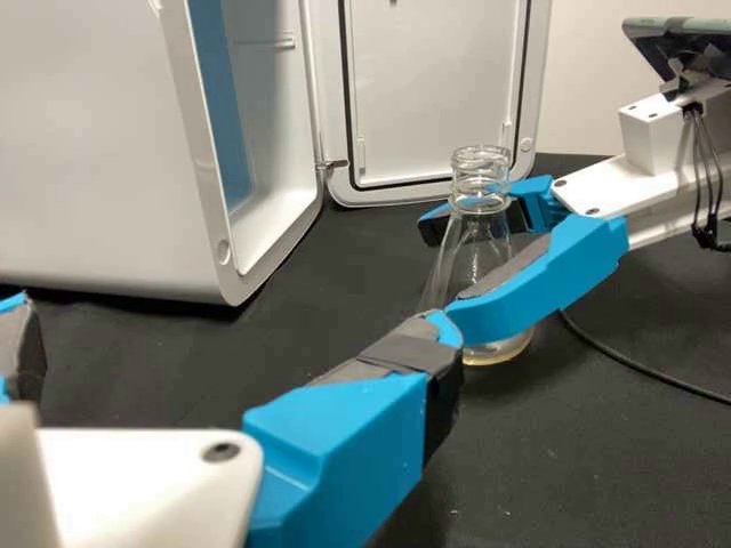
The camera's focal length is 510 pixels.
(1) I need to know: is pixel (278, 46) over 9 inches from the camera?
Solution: yes
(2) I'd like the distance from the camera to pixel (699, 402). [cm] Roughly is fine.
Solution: 30 centimeters
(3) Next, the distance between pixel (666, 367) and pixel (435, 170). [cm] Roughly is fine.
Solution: 37 centimeters
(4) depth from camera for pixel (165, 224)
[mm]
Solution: 364 millimeters
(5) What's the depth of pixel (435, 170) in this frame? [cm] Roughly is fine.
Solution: 63 centimeters
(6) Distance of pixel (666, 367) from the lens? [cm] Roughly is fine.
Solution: 33 centimeters
